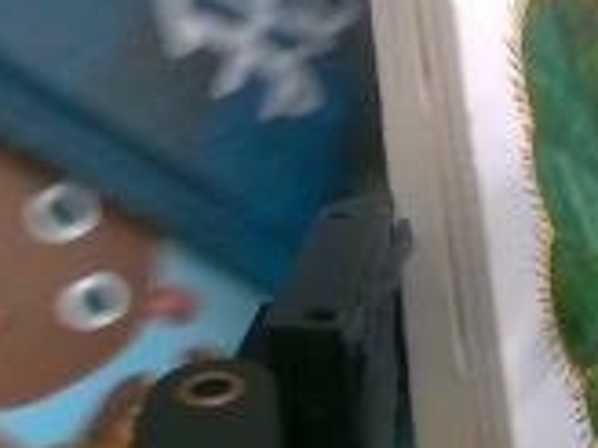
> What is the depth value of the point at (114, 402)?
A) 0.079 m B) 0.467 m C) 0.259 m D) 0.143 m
D)
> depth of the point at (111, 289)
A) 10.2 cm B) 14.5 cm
B)
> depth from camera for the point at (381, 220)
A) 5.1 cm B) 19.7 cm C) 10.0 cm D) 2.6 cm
C)
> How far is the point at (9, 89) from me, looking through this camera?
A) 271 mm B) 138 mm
B)
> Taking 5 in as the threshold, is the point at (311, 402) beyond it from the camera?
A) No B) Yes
A)
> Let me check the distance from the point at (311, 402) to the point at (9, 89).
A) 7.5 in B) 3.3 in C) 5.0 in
B)
